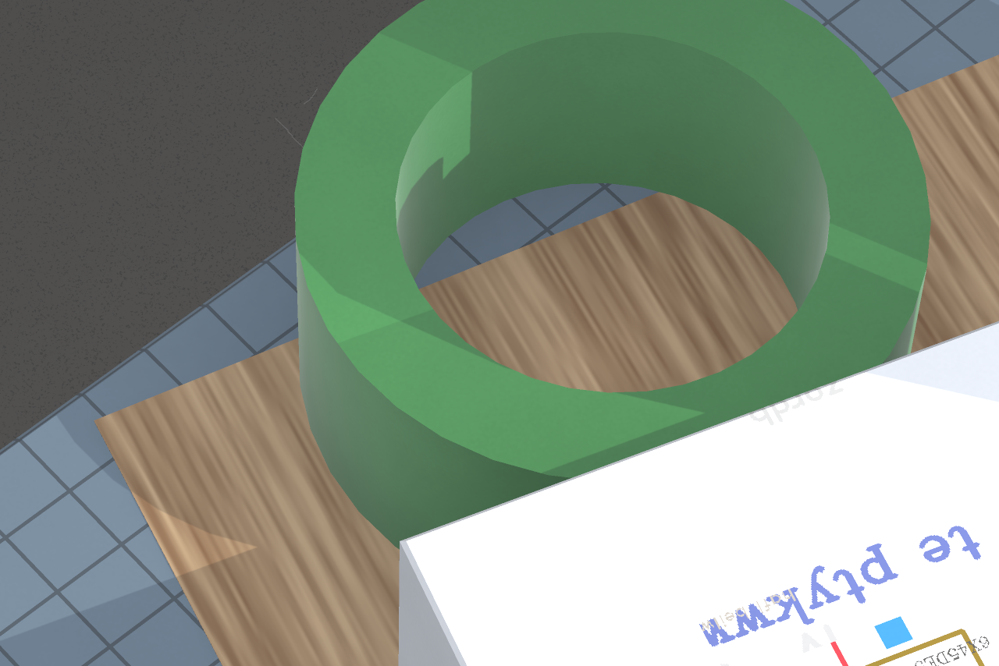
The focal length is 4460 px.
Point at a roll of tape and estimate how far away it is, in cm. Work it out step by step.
Location: (584, 115)
Endpoints: (298, 317), (888, 92)
Apparent size = √((888 - 298)² + (317 - 92)²) = 631 px
Physical size ≈ 11.2 cm
Depth = focal length × physical size / apparent size = 4460 × 11.2 / 631 = 79.2 cm
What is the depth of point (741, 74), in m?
0.80
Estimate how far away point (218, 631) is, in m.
0.79
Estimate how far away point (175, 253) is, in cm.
190.0
